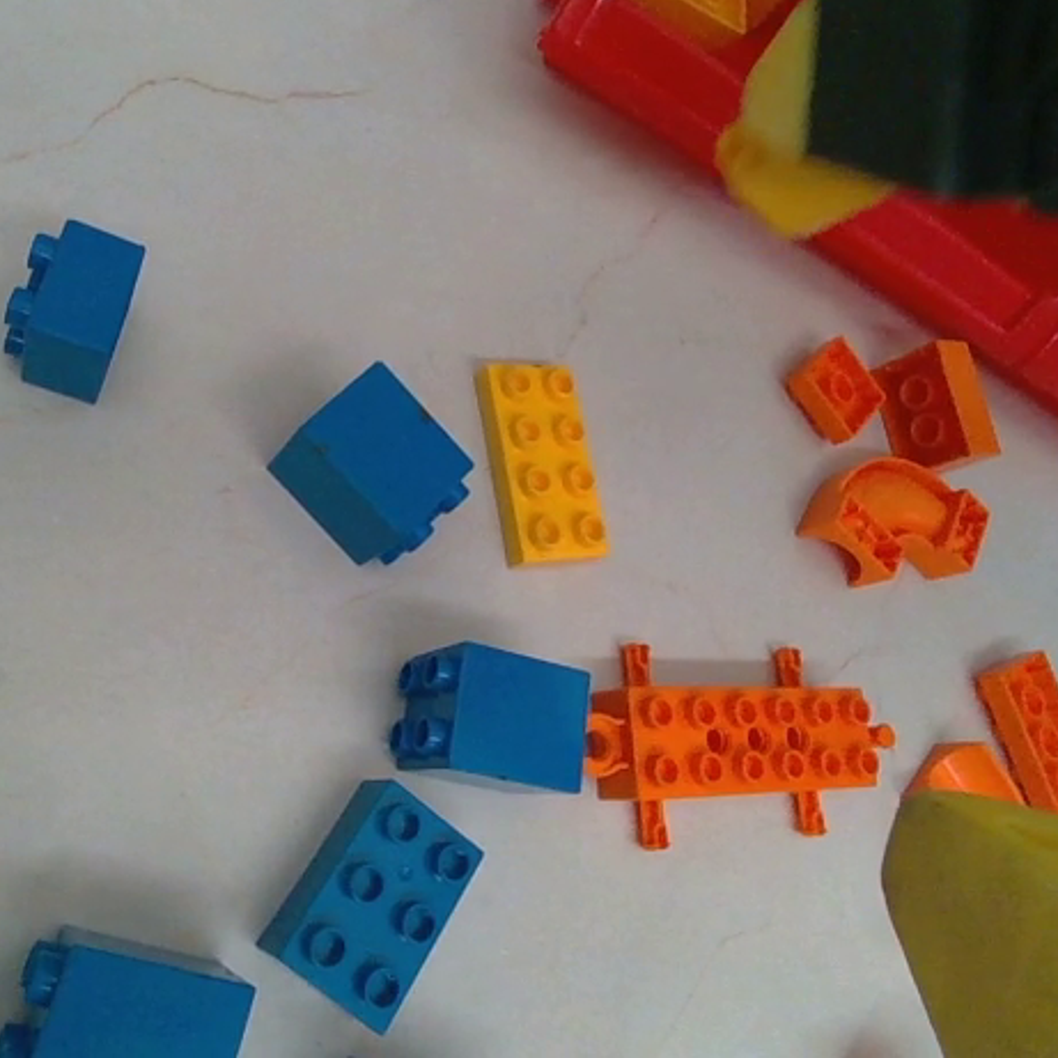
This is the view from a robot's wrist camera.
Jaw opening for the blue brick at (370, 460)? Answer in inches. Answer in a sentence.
For the blue brick at (370, 460), the width is 1.7 in.
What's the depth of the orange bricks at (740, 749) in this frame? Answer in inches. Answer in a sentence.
Looking through the camera, the orange bricks at (740, 749) is about 10.6 in away.
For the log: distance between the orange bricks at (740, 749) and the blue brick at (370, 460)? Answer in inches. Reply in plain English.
Straight-line distance, the orange bricks at (740, 749) to the blue brick at (370, 460): 5.6 in.
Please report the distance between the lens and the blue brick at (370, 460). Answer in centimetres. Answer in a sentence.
Measured from the camera, the blue brick at (370, 460) is 22.9 cm away.
